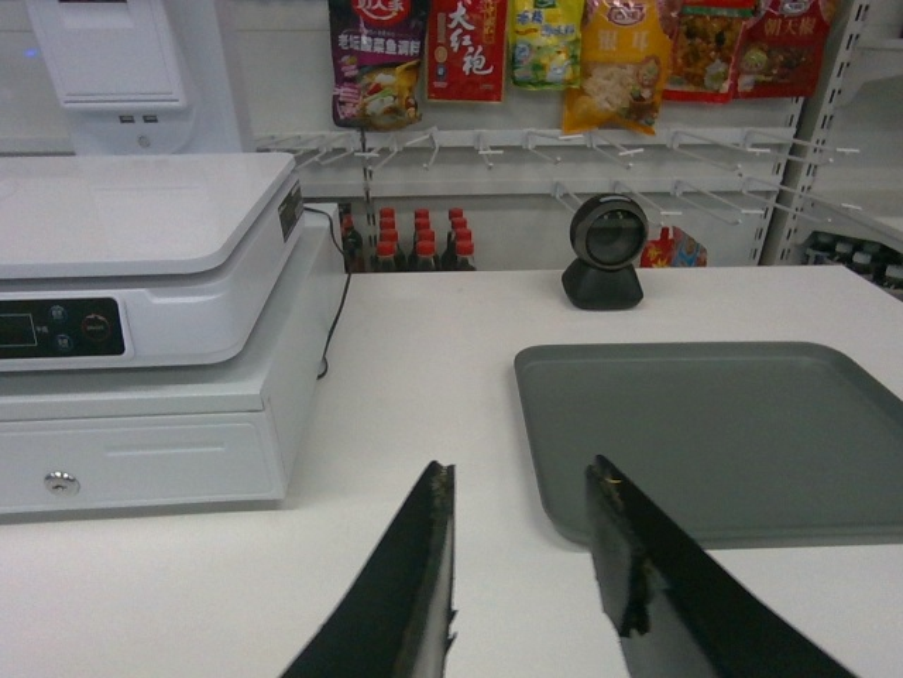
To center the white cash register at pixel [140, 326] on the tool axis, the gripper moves 8 in to the left and 4 in down.
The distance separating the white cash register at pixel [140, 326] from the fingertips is 12 in.
